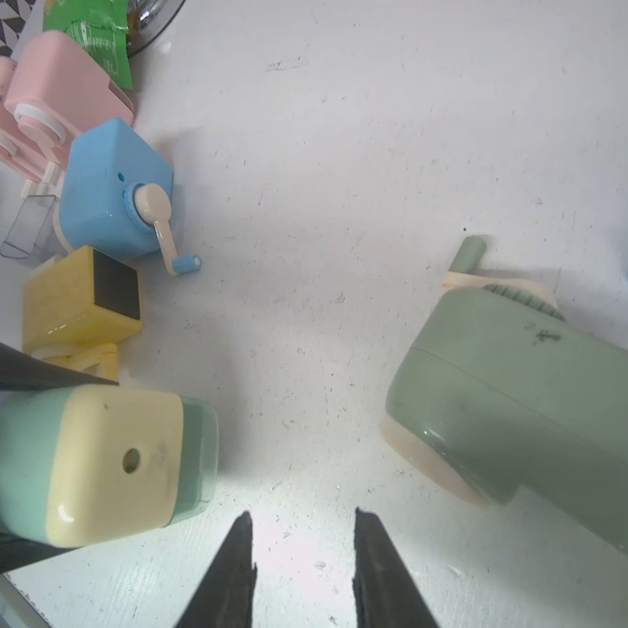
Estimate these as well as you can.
**Report the depth value at the sage sharpener at <545, 429>.**
10.8 centimetres

**To get the tool pointing straight at the sage sharpener at <545, 429>, which way do I go and by how much?**
7.7 centimetres right, then 1.2 centimetres up

